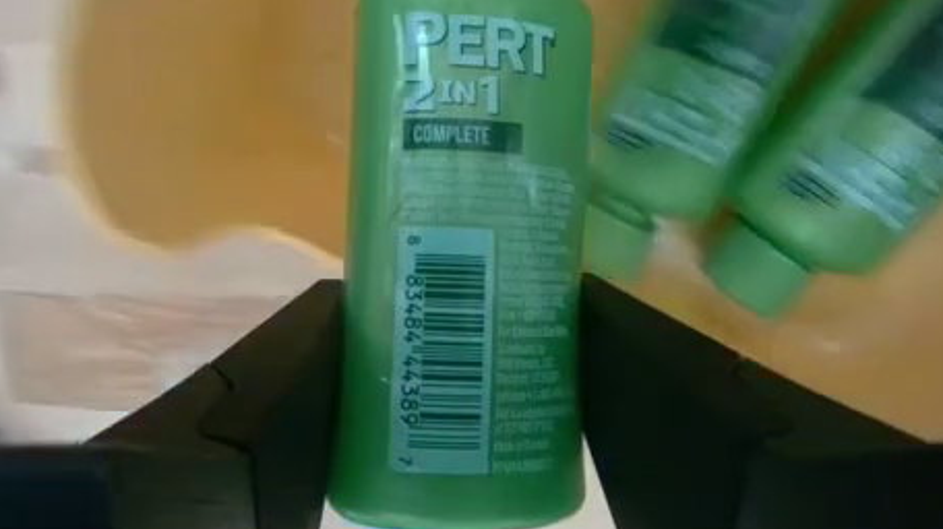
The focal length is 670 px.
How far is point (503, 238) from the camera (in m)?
0.088
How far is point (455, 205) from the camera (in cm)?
8.8
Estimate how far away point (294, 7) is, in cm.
19.1
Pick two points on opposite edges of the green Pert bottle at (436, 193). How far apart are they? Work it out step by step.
Physical span ≈ 3.3 cm
Opposite edges: (350, 192), (584, 196)
Span in pixels = √((584 − 350)² + (196 − 192)²) = 234 px
